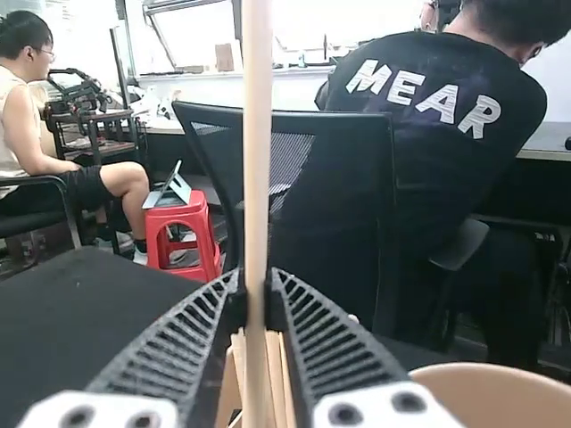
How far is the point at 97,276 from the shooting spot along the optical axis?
0.533 m

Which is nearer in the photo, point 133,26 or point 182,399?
point 182,399

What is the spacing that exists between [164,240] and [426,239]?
122.5cm

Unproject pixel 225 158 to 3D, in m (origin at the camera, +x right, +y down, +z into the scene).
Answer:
(-0.100, -0.092, 0.731)

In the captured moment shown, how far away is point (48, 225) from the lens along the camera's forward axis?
5.238 feet

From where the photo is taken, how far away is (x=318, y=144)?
1.911 feet

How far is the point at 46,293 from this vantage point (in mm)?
504

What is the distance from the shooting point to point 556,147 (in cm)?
116.0

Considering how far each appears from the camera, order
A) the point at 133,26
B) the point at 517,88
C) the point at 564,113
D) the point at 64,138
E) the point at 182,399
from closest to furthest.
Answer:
1. the point at 182,399
2. the point at 517,88
3. the point at 564,113
4. the point at 64,138
5. the point at 133,26

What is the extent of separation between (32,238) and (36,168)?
1.815 ft

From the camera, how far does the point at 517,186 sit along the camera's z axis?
1.262 m

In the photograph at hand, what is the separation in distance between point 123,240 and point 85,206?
27.1 centimetres

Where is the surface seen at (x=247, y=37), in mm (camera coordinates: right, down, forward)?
(-9, -45, 108)

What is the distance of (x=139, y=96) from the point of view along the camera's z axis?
7.166 feet

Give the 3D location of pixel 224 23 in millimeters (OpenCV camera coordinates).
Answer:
(-298, -986, 2163)

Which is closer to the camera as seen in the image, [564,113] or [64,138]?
[564,113]

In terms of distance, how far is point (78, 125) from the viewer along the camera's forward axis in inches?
71.54

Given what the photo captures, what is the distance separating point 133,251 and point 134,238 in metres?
0.140

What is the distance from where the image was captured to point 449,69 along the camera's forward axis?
71.1cm

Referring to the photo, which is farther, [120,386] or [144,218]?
[144,218]

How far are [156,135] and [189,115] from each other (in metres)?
1.386

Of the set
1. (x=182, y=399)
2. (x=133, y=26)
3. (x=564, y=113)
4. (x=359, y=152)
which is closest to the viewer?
(x=182, y=399)

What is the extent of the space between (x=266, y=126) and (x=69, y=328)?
423 mm
